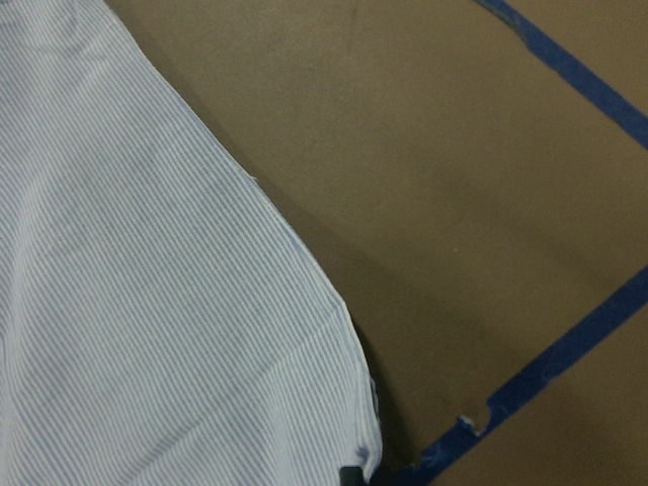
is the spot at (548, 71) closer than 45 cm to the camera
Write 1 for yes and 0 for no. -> 1
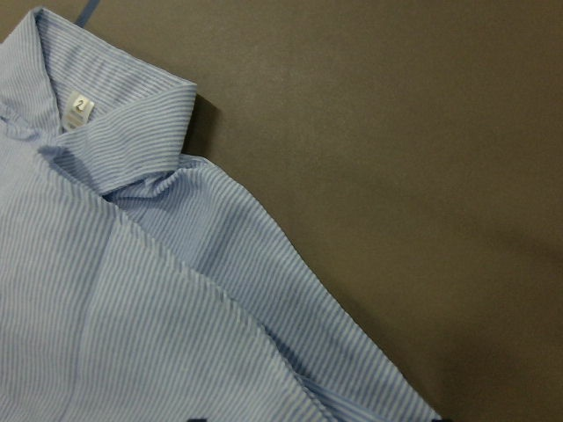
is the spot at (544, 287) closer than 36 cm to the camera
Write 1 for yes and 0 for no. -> 1
